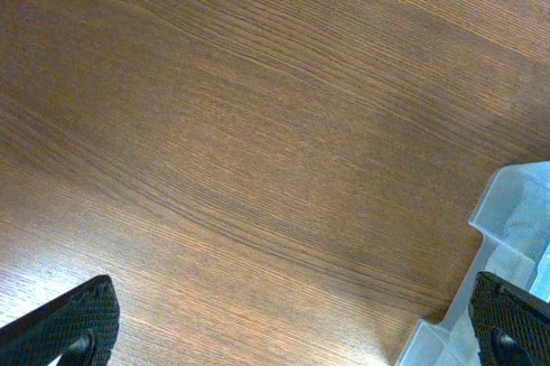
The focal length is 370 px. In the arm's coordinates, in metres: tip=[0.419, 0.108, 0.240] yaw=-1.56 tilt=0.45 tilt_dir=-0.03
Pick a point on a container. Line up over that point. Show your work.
Container: at (540, 198)
Where the gripper would land: (290, 198)
Offset right in the image ~ 0.197 m
Offset up in the image ~ 0.008 m
Image right, in the arm's axes = (cos(yaw), sin(yaw)) = (cos(-1.56), sin(-1.56)) = (0.011, -1.000)
Image up, in the arm's axes = (-sin(yaw), cos(yaw)) = (1.000, 0.011)
Move = offset right * image right + offset up * image up = 0.197 * (0.011, -1.000) + 0.008 * (1.000, 0.011) = (0.010, -0.197) m
New position = tip + move = (0.419, 0.108) + (0.010, -0.197) = (0.429, -0.089) m
Length of the move = sqrt(0.010**2 + (-0.197)**2) = 0.197 m
Lined up already (within 0.02 m)? 0.197 >= 0.02, so no
